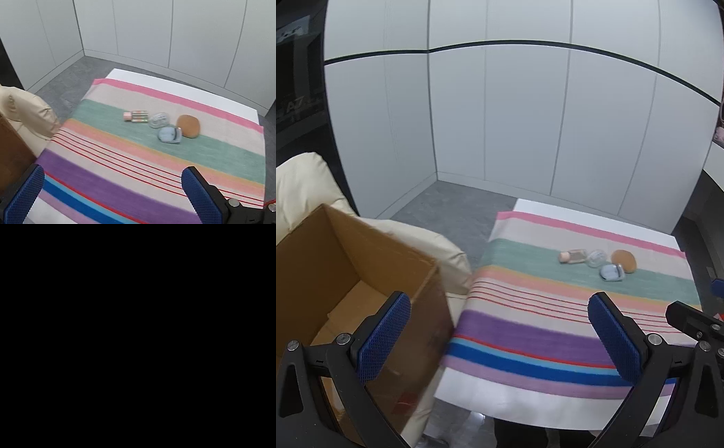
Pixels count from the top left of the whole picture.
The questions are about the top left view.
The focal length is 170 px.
**Question:** Does the gap between the lens and the spot at (188, 25) exceed 70 inches?
Options: No | Yes
**Answer:** No

**Question:** Which lies at a shorter distance from the camera: the light blue case located at (169, 135) or the spot at (46, 74)?
Options: the spot at (46, 74) | the light blue case located at (169, 135)
**Answer:** the light blue case located at (169, 135)

**Question:** How far away does the pink cap located at (127, 116) sit from the point where this was shot?
Options: 5.1 inches | 16.2 inches | 28.9 inches | 9.1 inches
**Answer:** 16.2 inches

**Question:** If I'm looking through this camera, how far away is the spot at (161, 140)?
Options: 58.4 inches | 29.6 inches | 15.1 inches
**Answer:** 15.1 inches

**Question:** I'm trying to tell which is farther from the camera, the spot at (43, 96) or the spot at (111, 67).
Options: the spot at (111, 67) | the spot at (43, 96)
**Answer:** the spot at (111, 67)

**Question:** Find the distance between the spot at (225, 18) and the camera.
Options: 19.9 inches | 31.6 inches
**Answer:** 31.6 inches

